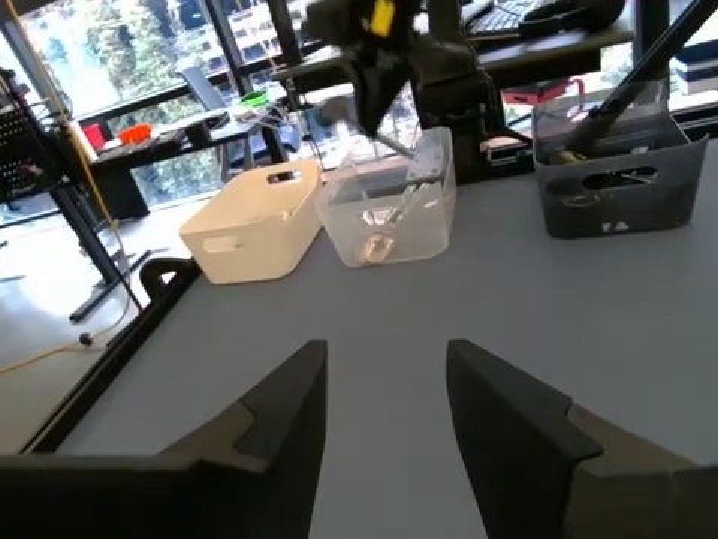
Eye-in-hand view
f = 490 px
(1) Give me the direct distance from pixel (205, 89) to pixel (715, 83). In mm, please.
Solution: About 2852mm
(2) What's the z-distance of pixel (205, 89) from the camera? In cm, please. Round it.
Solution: About 285cm
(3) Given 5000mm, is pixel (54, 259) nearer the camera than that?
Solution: Yes
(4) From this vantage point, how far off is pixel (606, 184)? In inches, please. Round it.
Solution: About 18in
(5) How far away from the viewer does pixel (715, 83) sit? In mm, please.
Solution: About 2684mm
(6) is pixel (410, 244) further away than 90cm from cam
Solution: No
